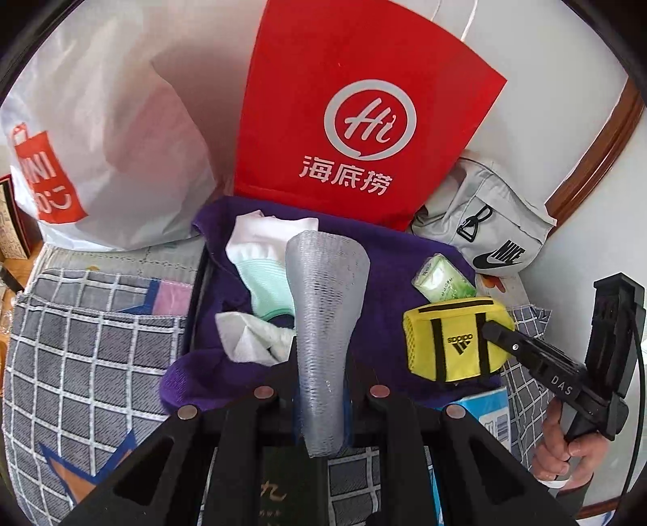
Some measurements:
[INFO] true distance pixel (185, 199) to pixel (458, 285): 32.1 centimetres
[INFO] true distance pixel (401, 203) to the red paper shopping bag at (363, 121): 11.7 centimetres
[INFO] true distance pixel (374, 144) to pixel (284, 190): 10.5 centimetres
